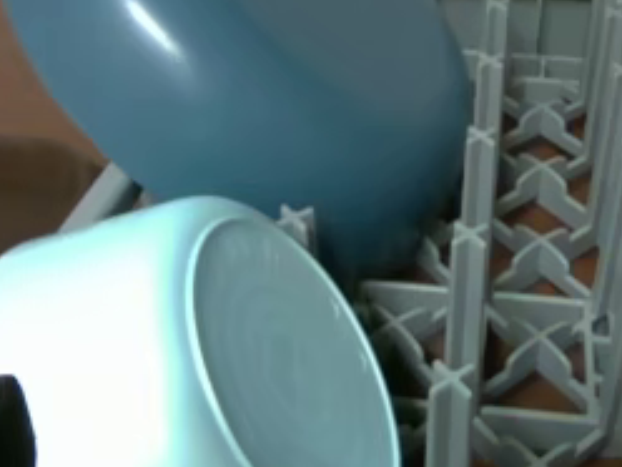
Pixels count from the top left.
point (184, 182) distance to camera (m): 0.255
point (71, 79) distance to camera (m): 0.251
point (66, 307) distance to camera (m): 0.177
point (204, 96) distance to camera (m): 0.249
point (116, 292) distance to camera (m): 0.177
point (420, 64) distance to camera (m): 0.312
